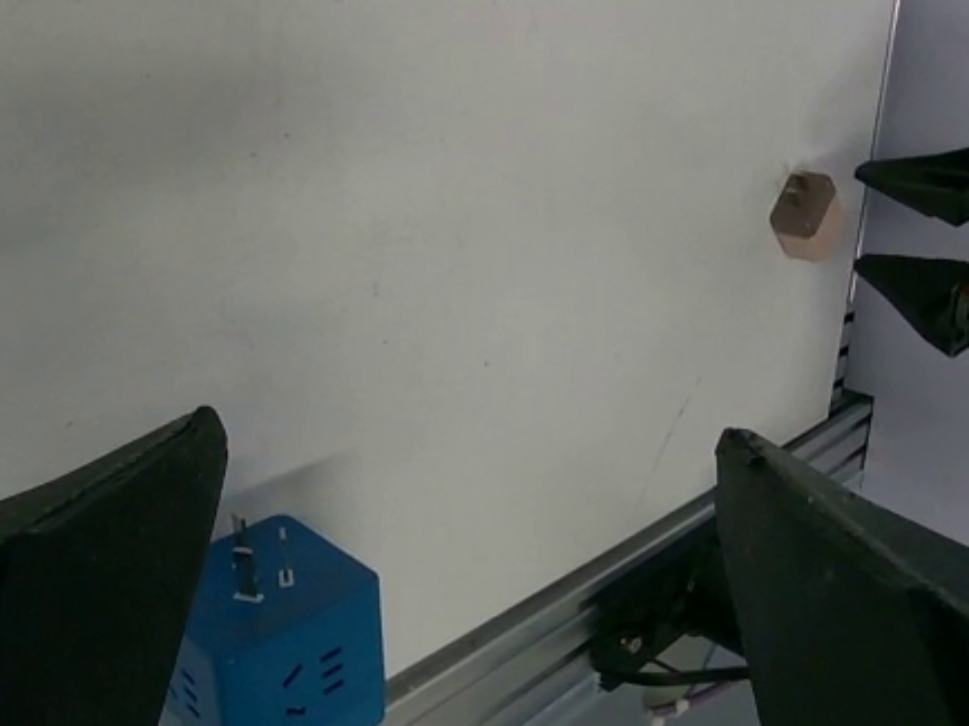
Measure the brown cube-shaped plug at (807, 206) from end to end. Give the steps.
Actual span ≈ 5.6 cm
Edge pixels: (807, 173), (807, 260)
Apparent span = 260 − 173 = 87 px
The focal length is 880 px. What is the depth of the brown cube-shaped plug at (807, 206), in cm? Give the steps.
Distance = focal length × actual span ÷ apparent span = 880 × 5.6 ÷ 87 = 56.6 cm
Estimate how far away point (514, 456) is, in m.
0.417
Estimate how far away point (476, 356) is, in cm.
38.0
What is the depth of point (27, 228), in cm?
23.5
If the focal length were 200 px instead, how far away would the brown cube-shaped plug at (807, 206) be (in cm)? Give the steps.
Distance = focal length × actual span ÷ apparent span = 200 × 5.6 ÷ 87 = 12.9 cm
